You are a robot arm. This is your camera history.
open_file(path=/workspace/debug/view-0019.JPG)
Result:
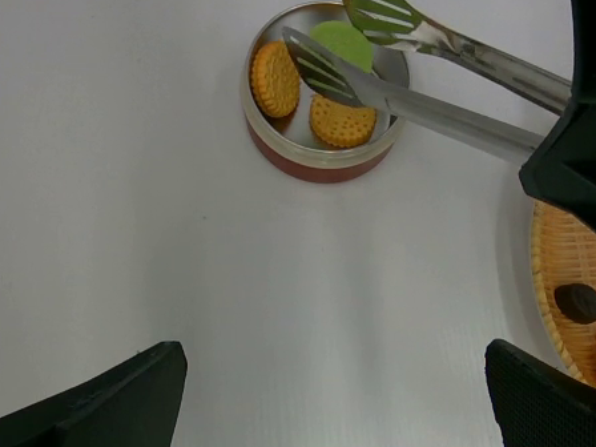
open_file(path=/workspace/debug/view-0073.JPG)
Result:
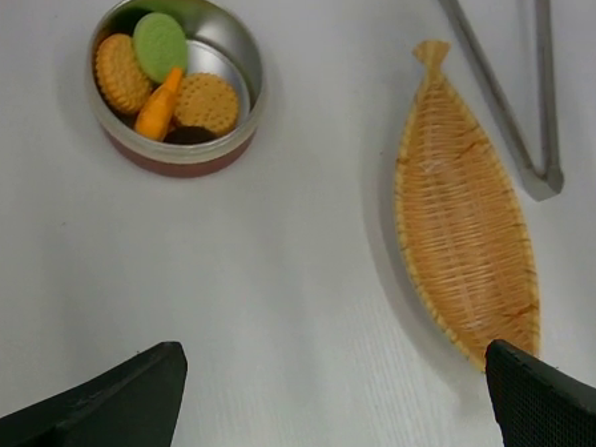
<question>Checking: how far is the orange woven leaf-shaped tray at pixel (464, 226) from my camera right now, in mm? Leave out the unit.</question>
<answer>415</answer>
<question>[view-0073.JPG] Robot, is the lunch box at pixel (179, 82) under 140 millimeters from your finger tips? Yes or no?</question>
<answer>No</answer>
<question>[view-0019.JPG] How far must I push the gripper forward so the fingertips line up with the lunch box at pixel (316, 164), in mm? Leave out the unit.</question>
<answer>203</answer>
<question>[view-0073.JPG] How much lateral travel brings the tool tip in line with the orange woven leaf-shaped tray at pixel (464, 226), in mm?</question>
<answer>107 to the right</answer>
